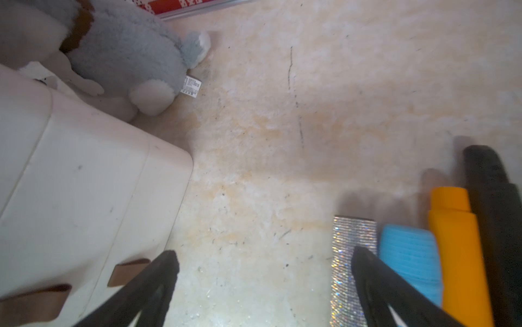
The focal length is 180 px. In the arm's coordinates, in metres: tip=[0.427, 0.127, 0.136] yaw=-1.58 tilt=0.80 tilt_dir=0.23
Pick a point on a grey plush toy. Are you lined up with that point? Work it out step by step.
Grey plush toy: at (126, 56)
Going straight down, the gripper lands at: (288, 243)
Gap right in the picture ~ -0.180 m
Gap up in the picture ~ 0.199 m
Picture right, in the arm's axes = (cos(yaw), sin(yaw)) = (cos(-1.58), sin(-1.58)) = (-0.009, -1.000)
Picture up, in the arm's axes = (-sin(yaw), cos(yaw)) = (1.000, -0.009)
Move = gap right * picture right + gap up * picture up = -0.180 * (-0.009, -1.000) + 0.199 * (1.000, -0.009) = (0.201, 0.178) m
Target = tip + move = (0.427, 0.127) + (0.201, 0.178) = (0.628, 0.305) m
Distance to move = sqrt(0.201**2 + 0.178**2) = 0.268 m
Lined up (within 0.02 m)? 0.268 >= 0.02, so no
